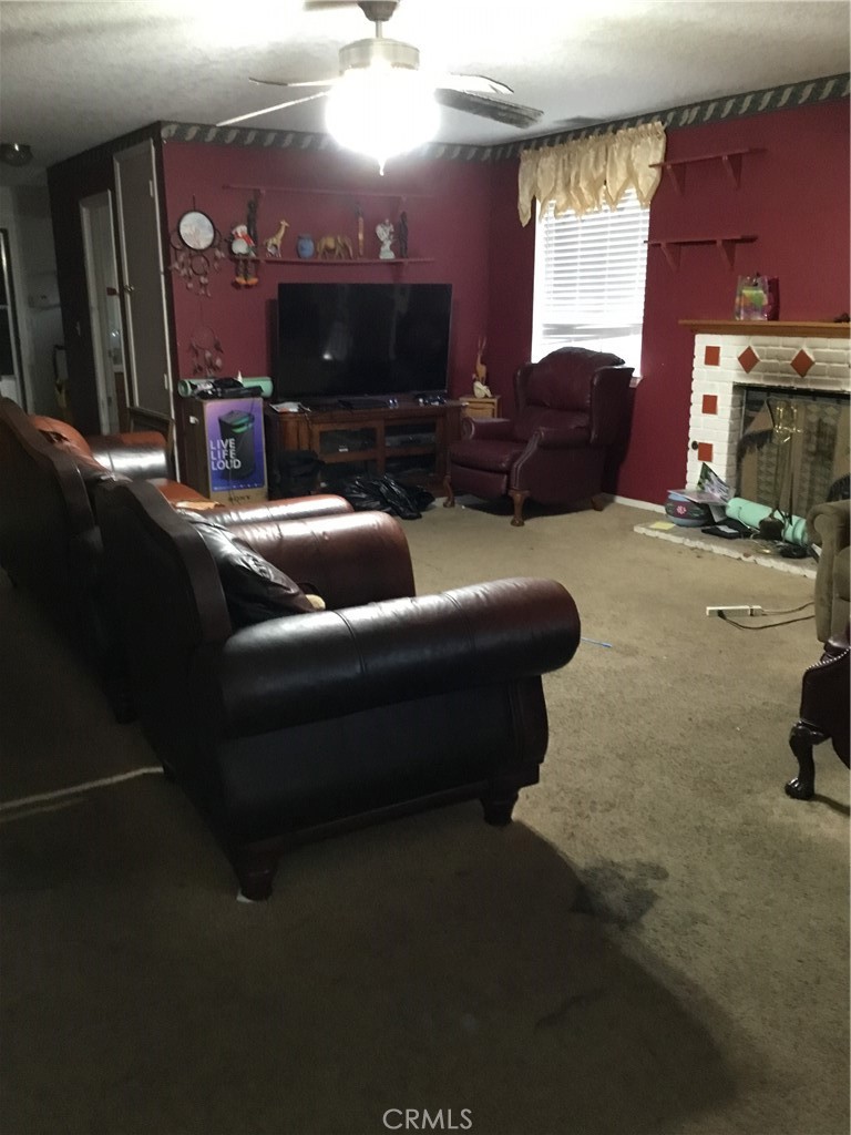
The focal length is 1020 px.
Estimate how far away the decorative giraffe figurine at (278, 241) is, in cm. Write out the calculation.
Endpoints: (281, 220), (272, 258)
True span ≈ 26.3 cm
Apparent span = √((281 - 272)² + (258 - 220)²) = 39 px
Depth = focal length × true span / apparent span = 1020 × 26.3 / 39 = 687.8 cm
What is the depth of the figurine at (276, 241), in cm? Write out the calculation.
Endpoints: (281, 220), (272, 258)
True span ≈ 25.9 cm
Apparent span = √((281 - 272)² + (258 - 220)²) = 39 px
Depth = focal length × true span / apparent span = 1020 × 25.9 / 39 = 677.4 cm
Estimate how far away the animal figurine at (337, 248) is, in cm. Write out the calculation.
Endpoints: (316, 248), (352, 248)
True span ≈ 25.3 cm
Apparent span = 352 - 316 = 36 px
Depth = focal length × true span / apparent span = 1020 × 25.3 / 36 = 716.8 cm
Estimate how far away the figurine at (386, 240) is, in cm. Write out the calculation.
Endpoints: (384, 221), (386, 260)
True span ≈ 28.0 cm
Apparent span = √((386 - 384)² + (260 - 221)²) = 39 px
Depth = focal length × true span / apparent span = 1020 × 28.0 / 39 = 732.3 cm
